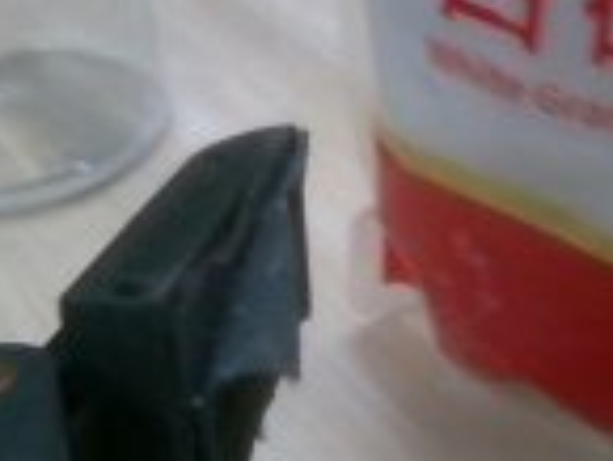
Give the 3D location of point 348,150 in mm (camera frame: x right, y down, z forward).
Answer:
(13, -23, 266)

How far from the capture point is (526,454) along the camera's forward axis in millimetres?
195

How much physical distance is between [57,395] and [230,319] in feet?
0.052

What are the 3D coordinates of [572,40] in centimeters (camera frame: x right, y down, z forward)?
(3.8, -2.7, 12.5)

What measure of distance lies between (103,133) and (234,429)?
185mm

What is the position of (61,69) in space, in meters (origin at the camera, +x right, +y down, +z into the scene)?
(-0.058, -0.040, 0.238)

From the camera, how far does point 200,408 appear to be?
0.074m

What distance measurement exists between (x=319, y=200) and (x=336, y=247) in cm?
1.7

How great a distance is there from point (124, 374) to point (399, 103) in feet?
0.313

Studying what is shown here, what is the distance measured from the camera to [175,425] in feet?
0.239

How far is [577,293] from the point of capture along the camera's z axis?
0.156 meters

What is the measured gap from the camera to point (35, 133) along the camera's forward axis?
0.245m

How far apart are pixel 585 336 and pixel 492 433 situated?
0.046m

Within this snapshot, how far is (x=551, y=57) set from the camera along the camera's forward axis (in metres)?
0.129

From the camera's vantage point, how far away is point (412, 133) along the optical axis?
15.9 cm

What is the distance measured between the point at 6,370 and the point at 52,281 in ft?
0.571

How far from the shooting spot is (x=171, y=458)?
7.4cm

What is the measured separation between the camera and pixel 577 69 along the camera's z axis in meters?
0.127
